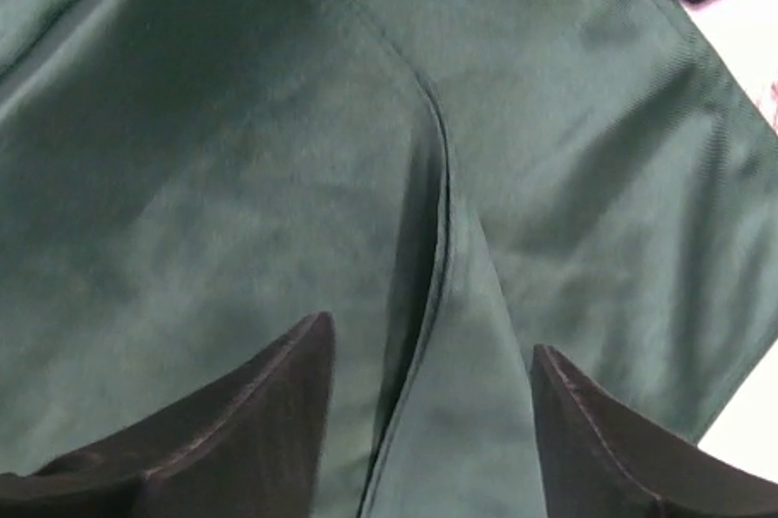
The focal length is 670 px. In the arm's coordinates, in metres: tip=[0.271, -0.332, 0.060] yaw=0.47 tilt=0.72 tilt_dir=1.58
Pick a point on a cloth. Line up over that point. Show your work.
Cloth: at (400, 98)
Spot straight below the gripper: (379, 311)
Error right in the image ~ 0.007 m
Error up in the image ~ 0.058 m
Image right, in the arm's axes = (cos(yaw), sin(yaw)) = (cos(0.47), sin(0.47)) = (0.892, 0.453)
Image up, in the arm's axes = (-sin(yaw), cos(yaw)) = (-0.453, 0.892)
Move = error right * image right + error up * image up = 0.007 * (0.892, 0.453) + 0.058 * (-0.453, 0.892) = (-0.020, 0.055) m
New position = tip + move = (0.271, -0.332) + (-0.020, 0.055) = (0.251, -0.277) m
Distance to move = sqrt((-0.020)**2 + 0.055**2) = 0.059 m
Lined up to begin with (within 0.02 m)? 0.059 >= 0.02, so no
